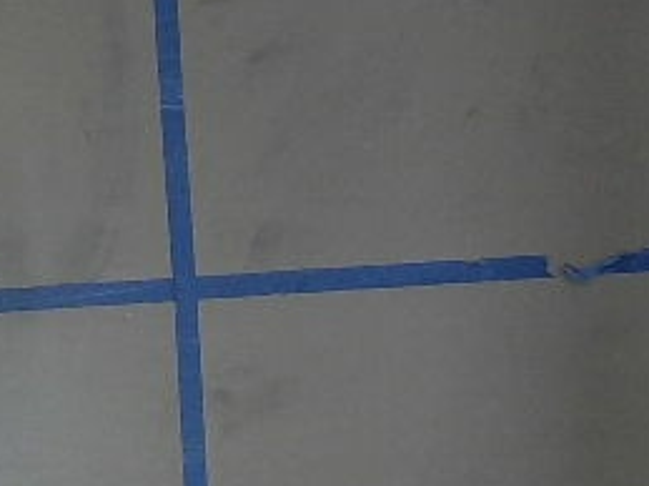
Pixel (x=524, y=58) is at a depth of 50 centimetres.
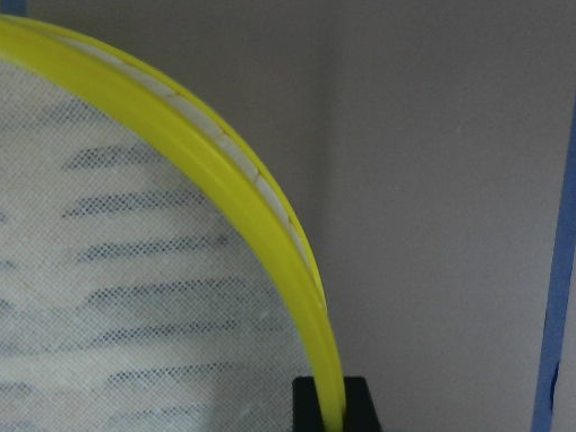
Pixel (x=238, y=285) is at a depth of 16 centimetres.
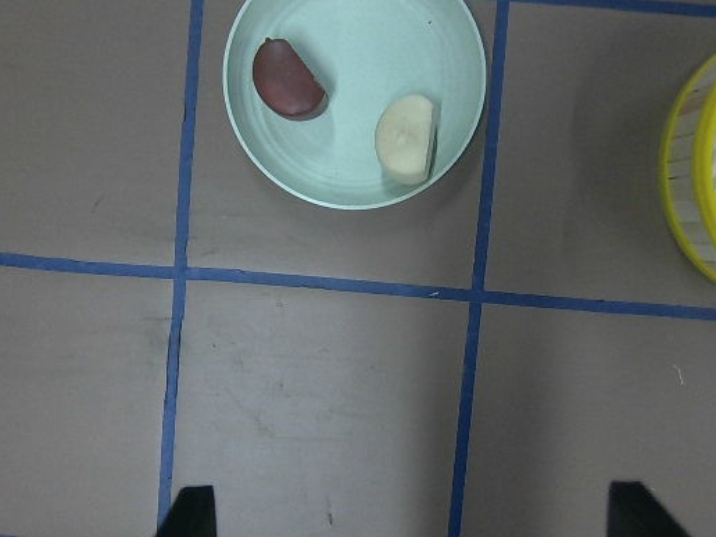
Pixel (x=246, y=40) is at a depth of 50 centimetres.
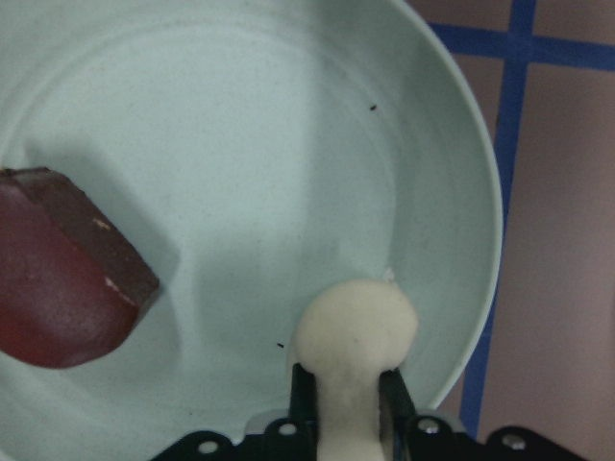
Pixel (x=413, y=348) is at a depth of 18 centimetres.
